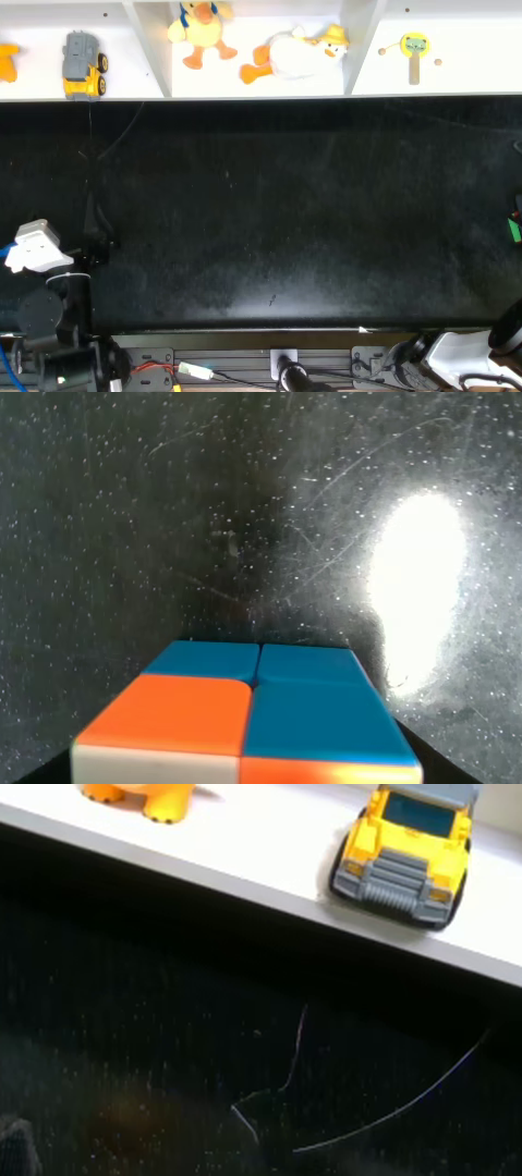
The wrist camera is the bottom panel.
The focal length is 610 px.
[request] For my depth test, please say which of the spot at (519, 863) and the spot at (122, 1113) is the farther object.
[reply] The spot at (519, 863).
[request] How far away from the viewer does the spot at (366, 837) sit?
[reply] 27.0 centimetres.
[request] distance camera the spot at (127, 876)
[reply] 47.5 centimetres.
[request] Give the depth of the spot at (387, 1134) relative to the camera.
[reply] 30.7 centimetres.
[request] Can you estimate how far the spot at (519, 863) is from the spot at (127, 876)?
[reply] 28.7 centimetres.
